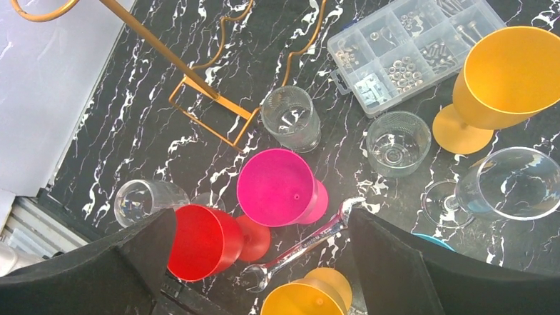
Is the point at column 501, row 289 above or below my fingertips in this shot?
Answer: below
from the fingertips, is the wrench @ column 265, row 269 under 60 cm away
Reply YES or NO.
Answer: YES
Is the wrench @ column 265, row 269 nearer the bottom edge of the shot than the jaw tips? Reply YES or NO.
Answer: YES
